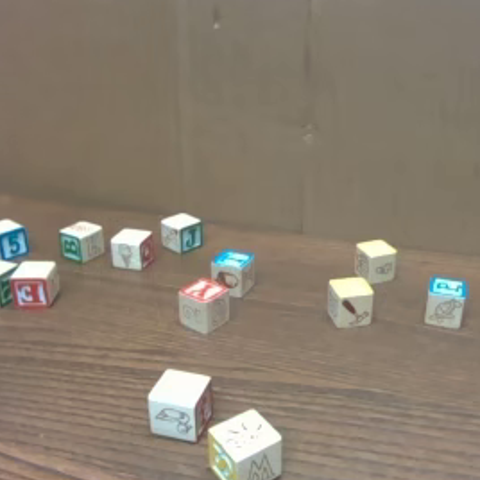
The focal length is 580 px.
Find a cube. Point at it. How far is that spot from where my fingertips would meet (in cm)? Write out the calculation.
Where the fingertips would meet: pixel (294, 463), depth ≈ 9.5 cm
Cube: pixel (248, 466), depth ≈ 31.1 cm
Ahead = object depth − fingertip depth = 31.1 − 9.5 = 21.6 cm
Right of the fingertips ≈ -2.5 cm
Down from the fingertips ≈ 8.1 cm
Straight-line distance = √(ahead² + right² + down²) = √(21.6² + (-2.5)² + 8.1²) = 23.2 cm
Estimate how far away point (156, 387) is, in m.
0.356
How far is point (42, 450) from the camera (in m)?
0.347
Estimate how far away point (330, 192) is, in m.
0.630
